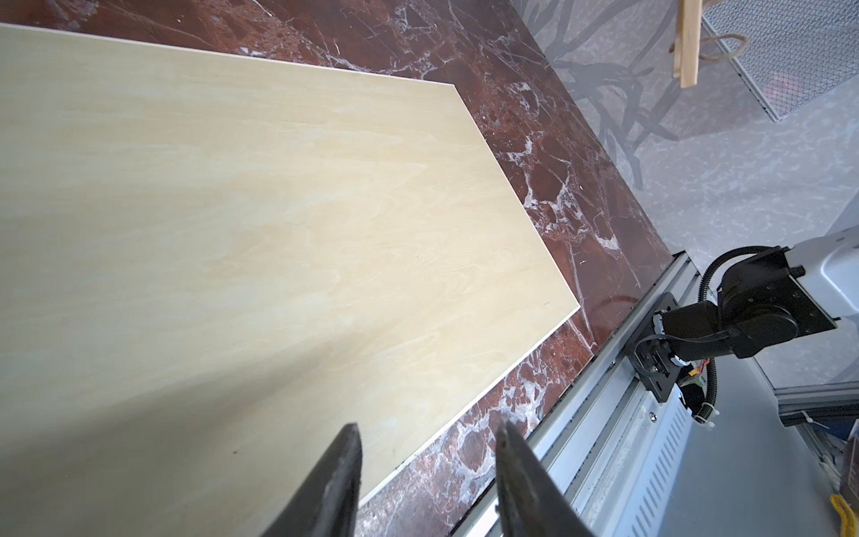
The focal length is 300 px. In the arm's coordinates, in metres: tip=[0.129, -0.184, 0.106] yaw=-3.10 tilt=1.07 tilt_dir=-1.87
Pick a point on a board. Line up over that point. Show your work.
Board: at (231, 209)
Spot straight below the gripper: (339, 441)
Error right in the image ≈ -0.083 m
Error up in the image ≈ 0.118 m
Image right, in the arm's axes = (cos(yaw), sin(yaw)) = (cos(-3.10), sin(-3.10)) = (-0.999, -0.042)
Image up, in the arm's axes = (-sin(yaw), cos(yaw)) = (0.042, -0.999)
Move = error right * image right + error up * image up = -0.083 * (-0.999, -0.042) + 0.118 * (0.042, -0.999) = (0.088, -0.114) m
New position = tip + move = (0.129, -0.184) + (0.088, -0.114) = (0.217, -0.298) m
Distance to move = sqrt(0.088^2 + (-0.114)^2) = 0.144 m
Lined up before the move (within 0.02 m)? 0.144 >= 0.02, so no
